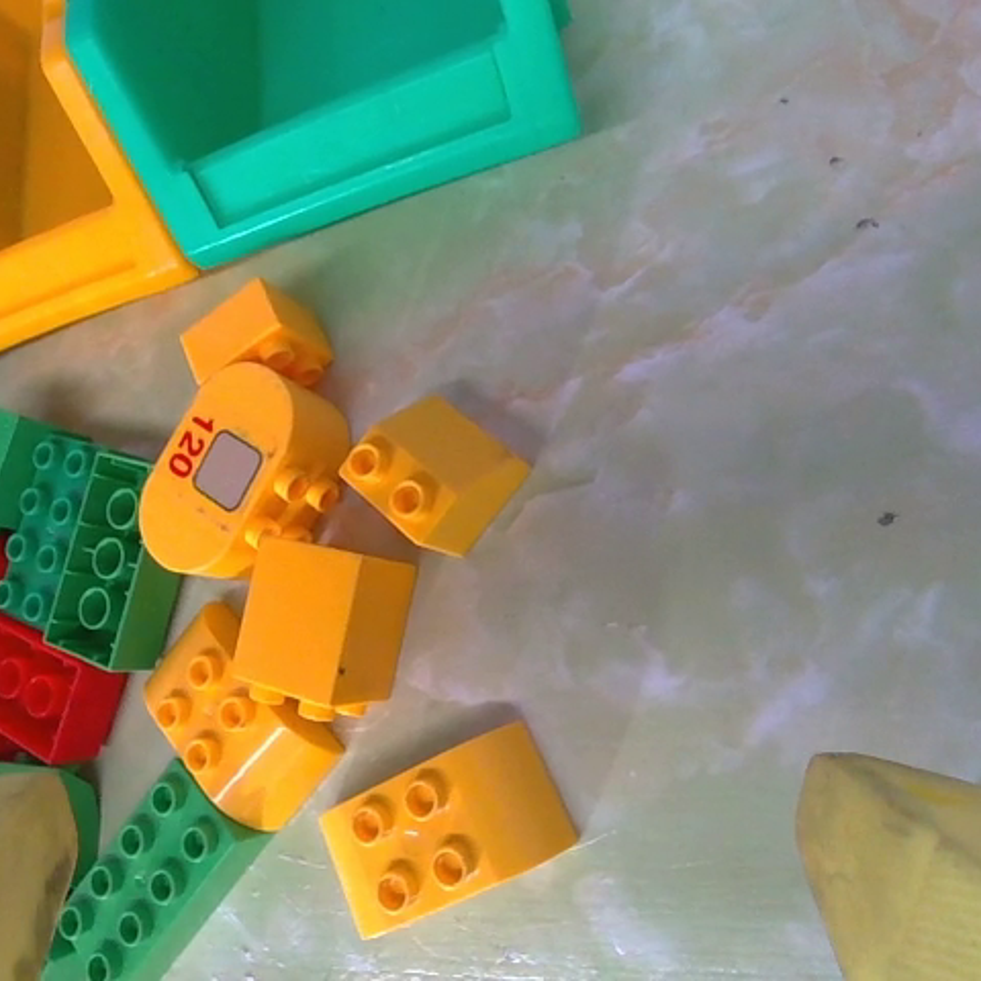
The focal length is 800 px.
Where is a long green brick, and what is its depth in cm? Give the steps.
Position in the image: (150, 890)
Opposite edges: (97, 860), (194, 936)
Size in pixels = √((194 - 97)² + (936 - 860)²) = 123 px
Real size ≈ 3.5 cm
Depth = focal length · real size / size in pixels = 800 · 3.5 / 123 = 22.8 cm
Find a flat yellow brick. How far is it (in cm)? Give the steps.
Position in the image: (448, 824)
Opposite edges: (341, 878), (552, 780)
Size in pixels = √((552 - 341)² + (878 - 780)²) = 233 px
Real size ≈ 5.9 cm
Depth = focal length · real size / size in pixels = 800 · 5.9 / 233 = 20.3 cm
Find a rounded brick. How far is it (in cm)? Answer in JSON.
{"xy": [240, 471], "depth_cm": 21.9}
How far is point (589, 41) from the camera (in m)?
0.233
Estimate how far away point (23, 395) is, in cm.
31.3
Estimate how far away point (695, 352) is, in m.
0.203
